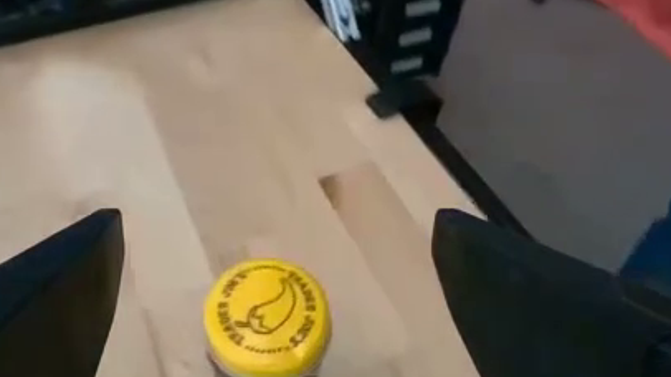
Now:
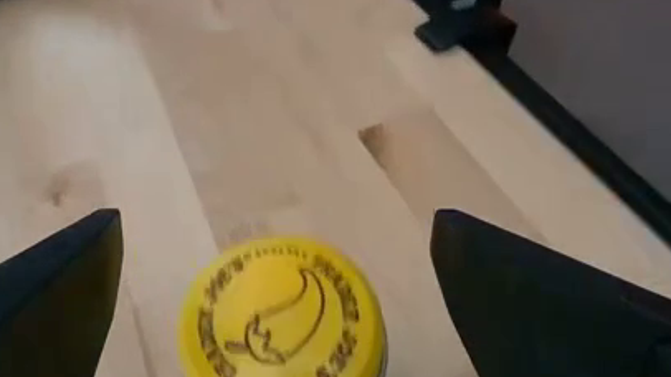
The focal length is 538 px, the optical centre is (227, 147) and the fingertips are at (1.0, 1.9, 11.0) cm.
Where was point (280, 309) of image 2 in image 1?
[269, 302]
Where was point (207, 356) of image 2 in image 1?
[223, 329]
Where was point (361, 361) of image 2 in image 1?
[316, 333]
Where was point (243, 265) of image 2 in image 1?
[246, 275]
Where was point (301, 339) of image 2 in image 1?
[281, 320]
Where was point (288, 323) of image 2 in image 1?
[273, 310]
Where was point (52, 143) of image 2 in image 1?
[69, 172]
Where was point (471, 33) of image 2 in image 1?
[409, 105]
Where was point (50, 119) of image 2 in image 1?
[67, 153]
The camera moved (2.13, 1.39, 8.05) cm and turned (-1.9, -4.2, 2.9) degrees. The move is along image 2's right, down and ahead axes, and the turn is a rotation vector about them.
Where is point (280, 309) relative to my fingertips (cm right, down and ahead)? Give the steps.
Same point in image 1: (269, 302)
Lens distortion: small
Corrected for the turn = (269, 302) rotated by (1.9, 4.2, -2.9) degrees = (316, 281)
Parallax in x = 316 - 280 = 36 px
Pixels from centre = 316 - 227 = 89 px
Depth = (focal length * move right - pixels from centre * move ahead) / parallax = (538 * 2.13 - 89 * 8.05) / 36 = (1145.94 - 716.45) / 36 = 429.49 / 36 = 11.9 cm
Right of the camera = (x - centre x) * depth / focal length = (280 - 227) * 11.9 / 538 = 1.2 cm
Down from the camera = (y - centre y) * depth / focal length = (309 - 147) * 11.9 / 538 = 3.6 cm
Offset = (right, down, depth) - fingertips = (1.2, 3.6, 11.9) - (1.0, 1.9, 11.0) = (0.2, 1.7, 0.9) cm
Between the fingers? no
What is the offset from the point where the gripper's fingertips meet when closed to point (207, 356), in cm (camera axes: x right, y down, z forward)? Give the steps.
Same point in image 1: (223, 329)
Lens distortion: small
Corrected for the turn = (223, 329) rotated by (1.9, 4.2, -2.9) degrees = (271, 309)
Parallax in x = 271 - 207 = 64 px
Pixels from centre = 271 - 227 = 44 px
Depth = (focal length * move right - pixels from centre * move ahead) / parallax = (538 * 2.13 - 44 * 8.05) / 64 = (1145.94 - 354.2) / 64 = 791.74 / 64 = 12.4 cm
Right of the camera = (x - centre x) * depth / focal length = (207 - 227) * 12.4 / 538 = -0.5 cm
Down from the camera = (y - centre y) * depth / focal length = (356 - 147) * 12.4 / 538 = 4.8 cm
Offset = (right, down, depth) - fingertips = (-0.5, 4.8, 12.4) - (1.0, 1.9, 11.0) = (-1.5, 2.9, 1.4) cm
Between the fingers? no
